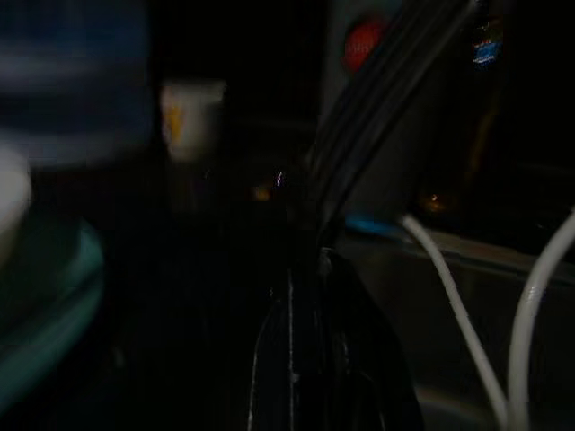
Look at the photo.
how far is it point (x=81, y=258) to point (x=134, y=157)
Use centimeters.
Best guess: 27.3 centimetres.
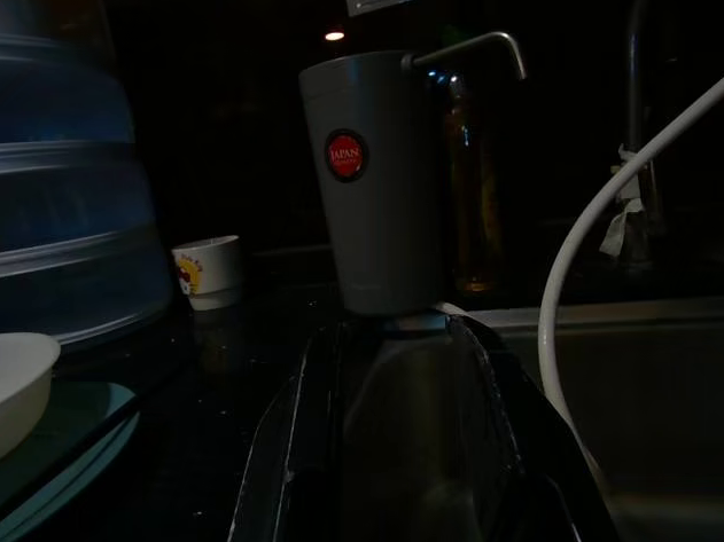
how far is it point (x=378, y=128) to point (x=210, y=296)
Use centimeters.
Best guess: 30.6 centimetres.
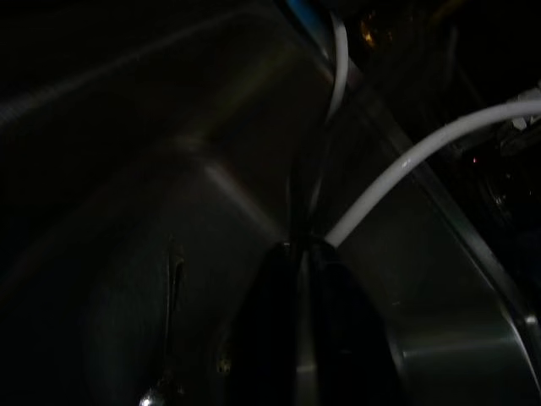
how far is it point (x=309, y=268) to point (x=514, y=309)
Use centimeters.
Best guess: 41.4 centimetres.
